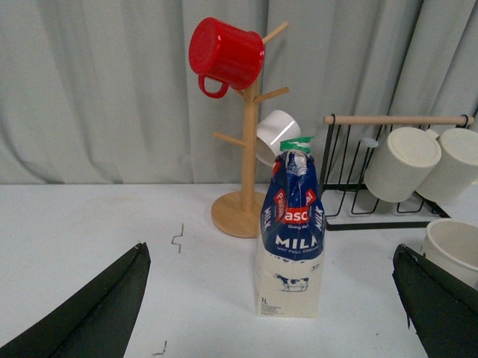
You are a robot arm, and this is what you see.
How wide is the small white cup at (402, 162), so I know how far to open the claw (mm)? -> roughly 77 millimeters
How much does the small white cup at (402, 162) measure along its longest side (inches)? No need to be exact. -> I make the small white cup at (402, 162) about 5 inches.
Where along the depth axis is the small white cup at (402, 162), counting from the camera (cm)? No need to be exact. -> Roughly 41 centimeters.
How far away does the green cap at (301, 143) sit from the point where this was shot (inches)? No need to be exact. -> I'd estimate 11 inches.
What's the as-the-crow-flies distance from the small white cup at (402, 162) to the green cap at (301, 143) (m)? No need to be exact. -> The distance is about 0.20 meters.
